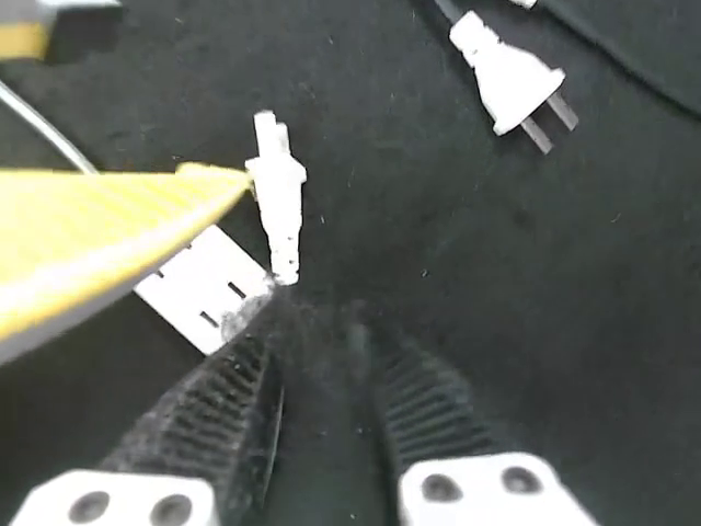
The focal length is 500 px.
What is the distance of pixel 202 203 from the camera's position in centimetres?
8.7

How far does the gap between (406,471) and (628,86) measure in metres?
0.168

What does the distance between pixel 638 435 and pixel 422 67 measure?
152 millimetres

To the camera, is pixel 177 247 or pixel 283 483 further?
pixel 283 483

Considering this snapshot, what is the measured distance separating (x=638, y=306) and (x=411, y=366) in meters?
0.119

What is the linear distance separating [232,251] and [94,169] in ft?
0.181

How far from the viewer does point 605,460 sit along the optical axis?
7.01 inches

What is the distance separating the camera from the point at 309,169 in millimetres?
170

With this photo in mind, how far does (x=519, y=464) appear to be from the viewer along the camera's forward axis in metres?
0.074

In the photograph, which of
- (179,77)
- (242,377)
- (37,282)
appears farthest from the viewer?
(179,77)

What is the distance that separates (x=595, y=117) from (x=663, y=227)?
47mm

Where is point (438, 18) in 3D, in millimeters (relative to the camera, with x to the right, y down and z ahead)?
(33, -83, 174)

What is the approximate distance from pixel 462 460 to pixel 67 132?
156mm

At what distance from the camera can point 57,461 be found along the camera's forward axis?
0.532 ft

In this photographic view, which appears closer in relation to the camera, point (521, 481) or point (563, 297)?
point (521, 481)

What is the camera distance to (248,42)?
0.168m

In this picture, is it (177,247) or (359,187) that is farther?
(359,187)

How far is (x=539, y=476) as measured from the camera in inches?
2.84

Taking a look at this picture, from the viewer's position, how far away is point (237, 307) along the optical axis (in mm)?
155

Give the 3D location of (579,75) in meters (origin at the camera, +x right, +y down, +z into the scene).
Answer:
(0.084, -0.064, 0.179)

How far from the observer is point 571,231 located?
0.584 ft

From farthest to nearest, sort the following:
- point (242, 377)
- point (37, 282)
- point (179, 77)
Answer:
point (179, 77) > point (242, 377) > point (37, 282)

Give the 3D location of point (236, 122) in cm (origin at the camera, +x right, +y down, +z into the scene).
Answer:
(-3.7, -4.5, 16.8)
